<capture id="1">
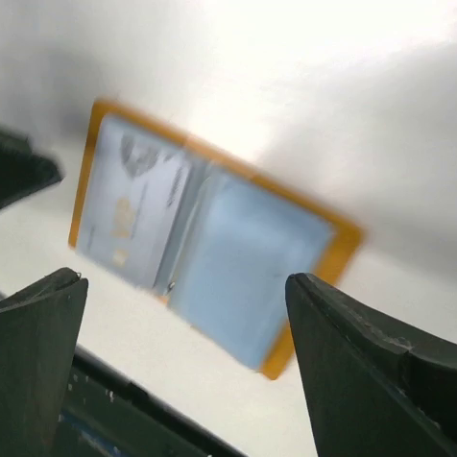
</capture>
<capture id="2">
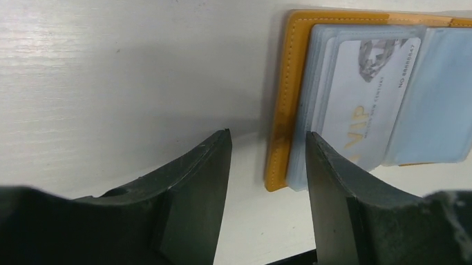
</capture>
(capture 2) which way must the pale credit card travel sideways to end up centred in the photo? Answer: left
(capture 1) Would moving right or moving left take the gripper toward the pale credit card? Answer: left
